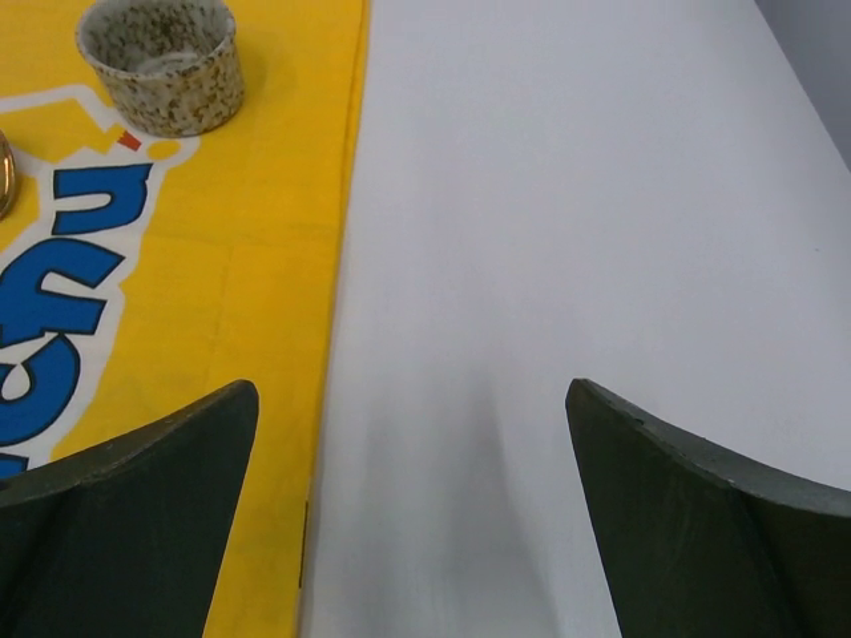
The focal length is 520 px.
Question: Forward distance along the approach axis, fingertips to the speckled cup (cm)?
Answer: roughly 20.9 cm

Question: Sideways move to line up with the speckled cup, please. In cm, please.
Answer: left by 13.6 cm

